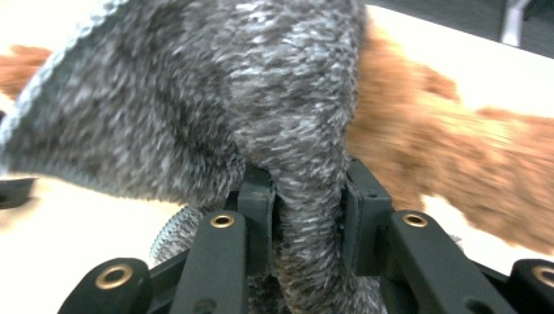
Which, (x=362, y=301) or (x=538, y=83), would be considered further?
(x=538, y=83)

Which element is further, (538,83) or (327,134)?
(538,83)

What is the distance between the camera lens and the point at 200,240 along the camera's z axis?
65mm

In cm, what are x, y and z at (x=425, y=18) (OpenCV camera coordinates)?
(79.1, -73.1, 149.9)

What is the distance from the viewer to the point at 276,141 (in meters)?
0.078

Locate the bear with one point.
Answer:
[457,162]

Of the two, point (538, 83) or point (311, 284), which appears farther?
point (538, 83)

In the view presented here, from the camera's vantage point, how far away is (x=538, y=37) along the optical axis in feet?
4.887

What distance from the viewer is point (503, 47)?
36.4 cm

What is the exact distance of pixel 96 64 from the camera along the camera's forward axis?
0.075 metres

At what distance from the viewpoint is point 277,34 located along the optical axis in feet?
0.230

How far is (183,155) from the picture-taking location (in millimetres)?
100

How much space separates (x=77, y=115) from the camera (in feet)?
0.257

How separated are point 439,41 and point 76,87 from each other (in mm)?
408

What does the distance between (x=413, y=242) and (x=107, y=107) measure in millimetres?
87

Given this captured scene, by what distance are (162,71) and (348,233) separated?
7.2 centimetres

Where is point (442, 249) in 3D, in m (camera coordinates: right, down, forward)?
(0.036, 0.020, 0.061)

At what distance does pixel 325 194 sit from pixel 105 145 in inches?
2.67

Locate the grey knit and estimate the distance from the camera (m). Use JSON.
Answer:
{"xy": [307, 196], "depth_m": 0.082}
